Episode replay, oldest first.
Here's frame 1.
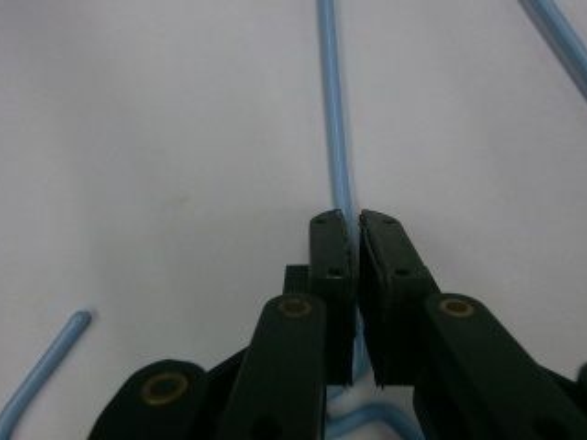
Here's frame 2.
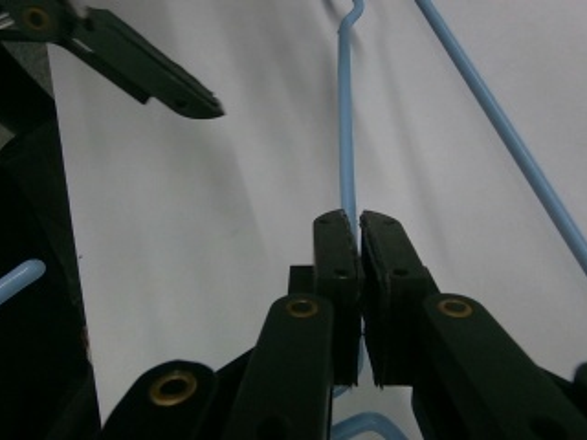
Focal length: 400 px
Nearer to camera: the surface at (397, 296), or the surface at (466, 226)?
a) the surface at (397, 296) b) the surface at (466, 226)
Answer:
a)
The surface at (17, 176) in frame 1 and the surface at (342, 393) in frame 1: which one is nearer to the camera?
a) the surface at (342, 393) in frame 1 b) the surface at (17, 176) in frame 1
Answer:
a)
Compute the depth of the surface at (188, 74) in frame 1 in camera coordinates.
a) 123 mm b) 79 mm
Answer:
a)
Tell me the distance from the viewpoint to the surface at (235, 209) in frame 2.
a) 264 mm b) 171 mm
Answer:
b)
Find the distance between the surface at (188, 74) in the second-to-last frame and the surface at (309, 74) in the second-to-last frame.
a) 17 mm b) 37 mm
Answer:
b)
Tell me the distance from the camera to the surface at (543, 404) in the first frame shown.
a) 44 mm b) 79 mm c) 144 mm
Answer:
a)
